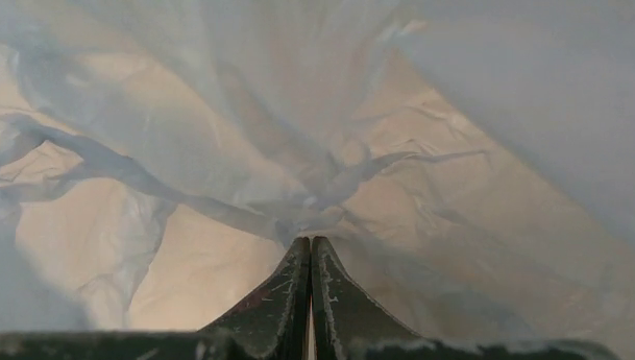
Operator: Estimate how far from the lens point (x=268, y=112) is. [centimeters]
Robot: about 18.7 centimeters
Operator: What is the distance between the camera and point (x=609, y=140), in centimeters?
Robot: about 13.4 centimeters
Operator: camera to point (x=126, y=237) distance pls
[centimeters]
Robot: about 20.0 centimeters
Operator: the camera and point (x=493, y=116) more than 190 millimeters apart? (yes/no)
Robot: no
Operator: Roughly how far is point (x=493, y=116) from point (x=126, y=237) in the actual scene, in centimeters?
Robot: about 15.9 centimeters
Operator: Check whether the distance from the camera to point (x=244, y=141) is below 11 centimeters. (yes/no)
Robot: no
